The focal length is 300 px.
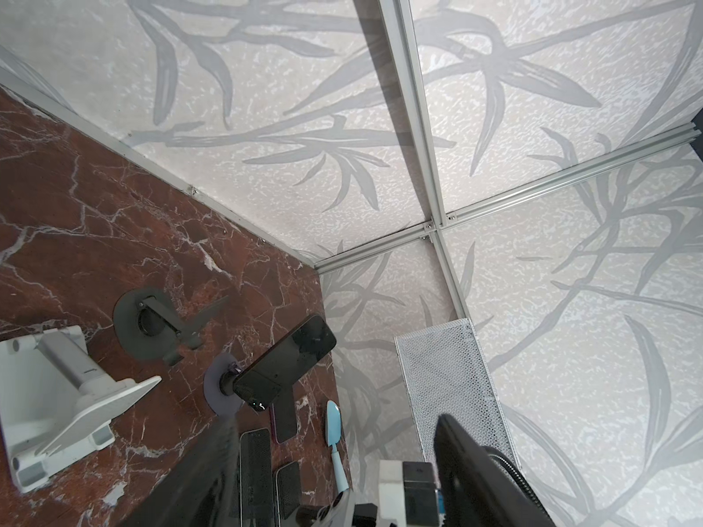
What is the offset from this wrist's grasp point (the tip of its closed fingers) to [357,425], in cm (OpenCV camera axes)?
(1.8, 36.5, 71.5)

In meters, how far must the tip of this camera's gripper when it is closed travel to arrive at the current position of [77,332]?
0.296

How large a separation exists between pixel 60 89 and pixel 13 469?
0.371 metres

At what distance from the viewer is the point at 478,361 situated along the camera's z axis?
680mm

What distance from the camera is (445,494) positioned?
0.088 meters

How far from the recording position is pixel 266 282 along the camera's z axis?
24.39 inches

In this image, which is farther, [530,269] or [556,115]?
[530,269]

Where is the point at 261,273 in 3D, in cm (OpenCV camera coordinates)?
(-19.0, 2.0, 61.2)

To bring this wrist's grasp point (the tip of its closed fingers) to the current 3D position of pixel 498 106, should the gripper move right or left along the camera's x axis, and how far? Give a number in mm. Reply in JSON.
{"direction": "right", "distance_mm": 259}

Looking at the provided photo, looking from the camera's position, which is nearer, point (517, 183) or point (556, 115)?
point (556, 115)

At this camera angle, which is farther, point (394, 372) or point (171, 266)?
point (394, 372)

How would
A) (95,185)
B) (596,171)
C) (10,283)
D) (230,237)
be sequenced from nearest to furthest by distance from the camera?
(10,283) < (95,185) < (230,237) < (596,171)

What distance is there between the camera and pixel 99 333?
297 millimetres

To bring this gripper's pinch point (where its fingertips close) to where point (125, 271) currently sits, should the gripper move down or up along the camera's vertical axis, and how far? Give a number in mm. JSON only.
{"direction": "up", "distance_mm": 41}

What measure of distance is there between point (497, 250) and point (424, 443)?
479 mm

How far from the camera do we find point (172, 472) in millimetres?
68

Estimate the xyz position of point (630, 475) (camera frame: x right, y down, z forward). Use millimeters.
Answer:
(543, 388, 607)

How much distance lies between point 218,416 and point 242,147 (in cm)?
38.7

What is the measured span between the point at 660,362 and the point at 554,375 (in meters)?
0.186

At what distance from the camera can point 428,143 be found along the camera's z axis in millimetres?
511

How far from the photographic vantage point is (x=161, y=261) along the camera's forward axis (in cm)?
39.3

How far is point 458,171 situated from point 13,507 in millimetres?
776

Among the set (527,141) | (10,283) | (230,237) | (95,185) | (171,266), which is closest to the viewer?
(10,283)

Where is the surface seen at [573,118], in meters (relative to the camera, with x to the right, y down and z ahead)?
(0.432, -0.266, 0.602)

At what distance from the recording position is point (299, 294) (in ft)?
2.453

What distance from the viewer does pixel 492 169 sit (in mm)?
703

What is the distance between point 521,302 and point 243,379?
2.193 ft
